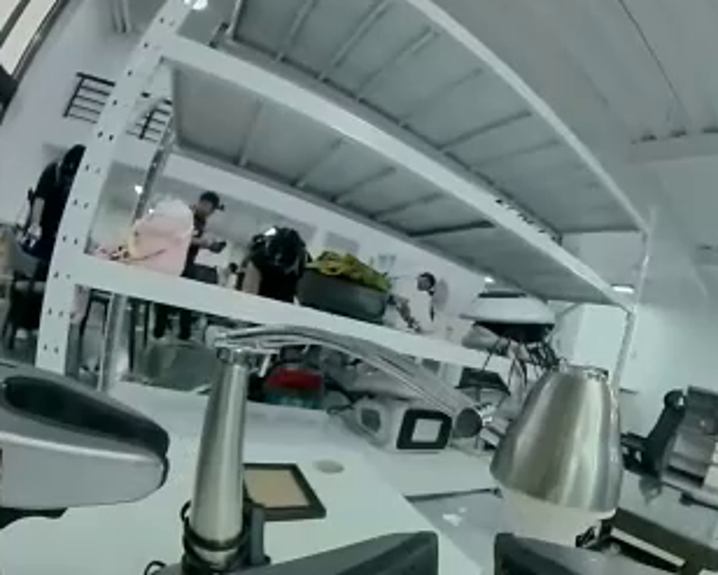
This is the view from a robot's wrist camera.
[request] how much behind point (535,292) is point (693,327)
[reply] 1.40 meters
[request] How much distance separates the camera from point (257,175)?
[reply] 1.22 meters
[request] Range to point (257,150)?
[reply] 1.06 meters
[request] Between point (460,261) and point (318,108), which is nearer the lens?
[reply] point (318,108)
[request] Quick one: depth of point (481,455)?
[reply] 1.17 meters
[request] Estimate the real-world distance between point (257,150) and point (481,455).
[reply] 1.28 meters
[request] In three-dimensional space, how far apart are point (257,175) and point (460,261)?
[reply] 0.91 meters
